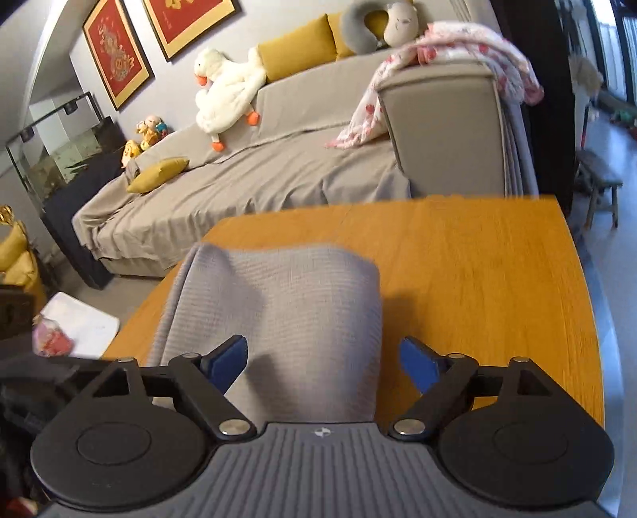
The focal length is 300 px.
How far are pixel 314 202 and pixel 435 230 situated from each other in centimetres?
47.7

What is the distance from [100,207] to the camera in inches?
68.72

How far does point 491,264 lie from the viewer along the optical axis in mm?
235

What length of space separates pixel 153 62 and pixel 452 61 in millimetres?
2088

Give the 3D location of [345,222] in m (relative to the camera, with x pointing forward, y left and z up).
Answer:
(0.372, -0.029, 0.061)

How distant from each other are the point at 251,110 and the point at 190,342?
143.4 centimetres

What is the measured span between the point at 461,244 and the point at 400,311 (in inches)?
3.93

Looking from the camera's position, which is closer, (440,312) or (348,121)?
(440,312)

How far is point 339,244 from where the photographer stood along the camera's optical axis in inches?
13.32

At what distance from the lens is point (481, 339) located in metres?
0.188

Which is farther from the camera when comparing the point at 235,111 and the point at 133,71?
the point at 133,71

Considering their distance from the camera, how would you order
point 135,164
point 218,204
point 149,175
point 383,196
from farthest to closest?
1. point 135,164
2. point 149,175
3. point 218,204
4. point 383,196

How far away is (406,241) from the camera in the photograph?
30.2 cm

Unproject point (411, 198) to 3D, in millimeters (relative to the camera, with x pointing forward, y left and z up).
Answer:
(639, -202, 163)

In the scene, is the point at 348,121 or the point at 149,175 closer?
the point at 348,121

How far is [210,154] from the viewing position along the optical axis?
61.82 inches

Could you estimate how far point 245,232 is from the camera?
44.9 cm

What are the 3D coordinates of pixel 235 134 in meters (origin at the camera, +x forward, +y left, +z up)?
(1.404, 0.457, 0.718)

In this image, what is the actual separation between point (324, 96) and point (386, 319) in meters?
1.198

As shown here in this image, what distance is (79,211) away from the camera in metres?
1.652

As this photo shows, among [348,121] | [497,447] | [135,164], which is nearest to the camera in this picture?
[497,447]

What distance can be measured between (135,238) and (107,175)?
1.271 m

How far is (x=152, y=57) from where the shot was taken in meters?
1.449
